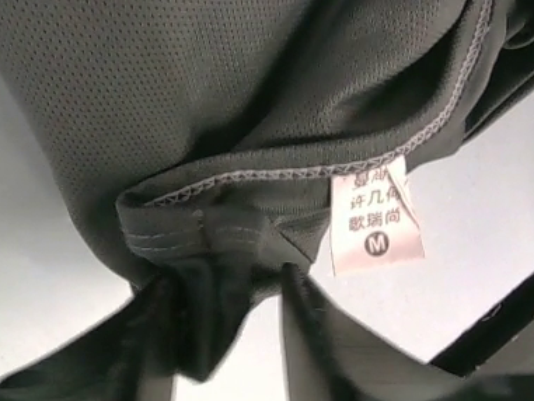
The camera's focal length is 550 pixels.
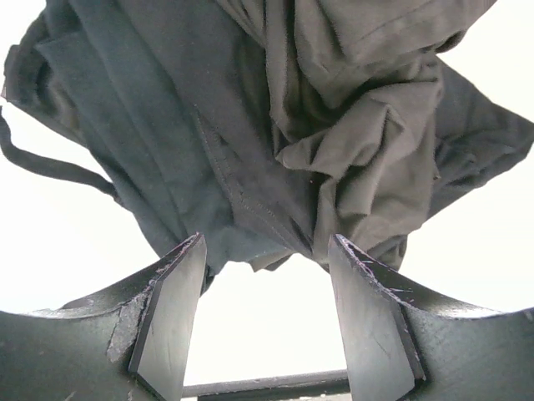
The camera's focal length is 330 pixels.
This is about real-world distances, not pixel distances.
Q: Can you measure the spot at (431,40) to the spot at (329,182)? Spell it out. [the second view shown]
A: Nine centimetres
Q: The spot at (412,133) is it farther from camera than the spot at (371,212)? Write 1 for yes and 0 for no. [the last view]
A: 0
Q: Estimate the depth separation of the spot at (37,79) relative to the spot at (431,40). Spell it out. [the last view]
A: Six centimetres
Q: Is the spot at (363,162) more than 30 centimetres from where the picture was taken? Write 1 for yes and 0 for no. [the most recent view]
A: 0
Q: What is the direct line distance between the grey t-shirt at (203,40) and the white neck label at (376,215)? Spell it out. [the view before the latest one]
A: Seven centimetres
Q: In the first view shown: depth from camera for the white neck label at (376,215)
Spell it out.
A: Fifteen centimetres
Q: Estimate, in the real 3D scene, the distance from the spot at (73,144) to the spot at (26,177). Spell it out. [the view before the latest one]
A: Four centimetres
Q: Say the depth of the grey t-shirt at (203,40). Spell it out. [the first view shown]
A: Eleven centimetres
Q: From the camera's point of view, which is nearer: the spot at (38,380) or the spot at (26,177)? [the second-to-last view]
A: The spot at (38,380)
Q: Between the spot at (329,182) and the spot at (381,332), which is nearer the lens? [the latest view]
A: The spot at (381,332)
